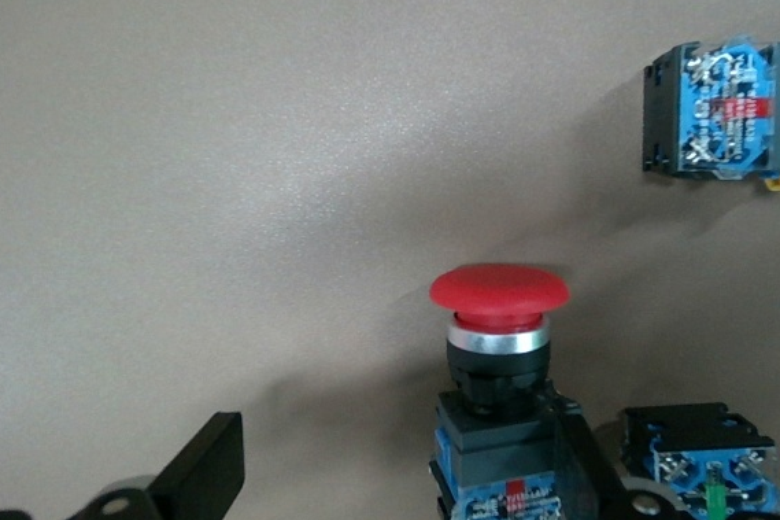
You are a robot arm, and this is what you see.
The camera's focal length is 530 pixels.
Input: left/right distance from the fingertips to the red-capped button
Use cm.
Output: right: 2.7 cm
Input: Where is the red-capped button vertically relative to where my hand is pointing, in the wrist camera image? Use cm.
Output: up: 4.4 cm
